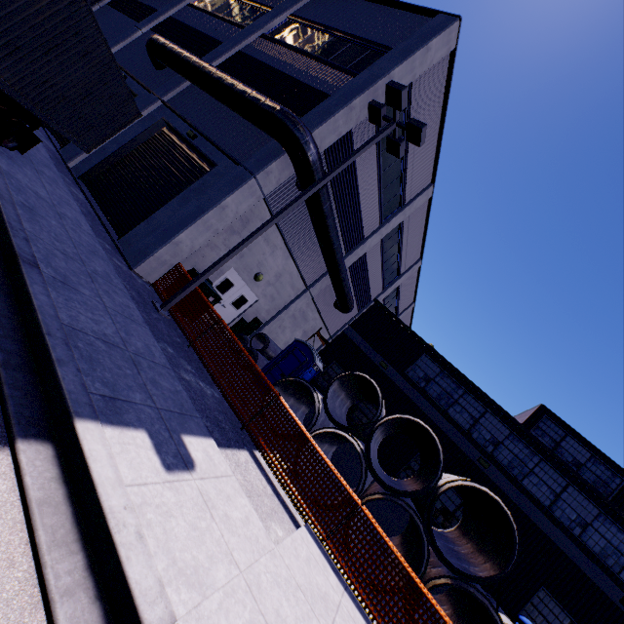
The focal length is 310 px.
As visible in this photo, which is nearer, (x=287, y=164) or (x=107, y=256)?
(x=107, y=256)

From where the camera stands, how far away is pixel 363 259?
1984cm

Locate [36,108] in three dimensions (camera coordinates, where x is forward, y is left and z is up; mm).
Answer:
(7527, 6645, 4905)

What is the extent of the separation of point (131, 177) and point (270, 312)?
8691mm

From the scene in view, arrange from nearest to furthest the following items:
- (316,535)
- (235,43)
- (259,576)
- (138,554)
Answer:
(138,554) → (259,576) → (316,535) → (235,43)

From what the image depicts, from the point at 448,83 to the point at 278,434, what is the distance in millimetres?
16035

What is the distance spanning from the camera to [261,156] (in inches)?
429

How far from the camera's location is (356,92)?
11242 millimetres

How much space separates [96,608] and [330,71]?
15803 millimetres

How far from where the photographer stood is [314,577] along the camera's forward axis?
507 cm

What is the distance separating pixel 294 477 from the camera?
7051mm

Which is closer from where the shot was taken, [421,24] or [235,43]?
[421,24]

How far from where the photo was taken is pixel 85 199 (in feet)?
39.4

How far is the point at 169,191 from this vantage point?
39.6ft

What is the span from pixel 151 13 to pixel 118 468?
27.1m

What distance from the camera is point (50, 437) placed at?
3049 mm

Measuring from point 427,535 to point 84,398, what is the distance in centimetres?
802

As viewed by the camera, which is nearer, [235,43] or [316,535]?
[316,535]

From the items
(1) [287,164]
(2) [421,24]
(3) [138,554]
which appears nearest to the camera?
(3) [138,554]

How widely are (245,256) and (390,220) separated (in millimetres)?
9658

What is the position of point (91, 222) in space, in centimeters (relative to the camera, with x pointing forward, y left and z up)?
(1020, 722, 292)

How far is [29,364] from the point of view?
352cm

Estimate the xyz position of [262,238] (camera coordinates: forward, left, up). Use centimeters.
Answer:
(1299, 205, 307)
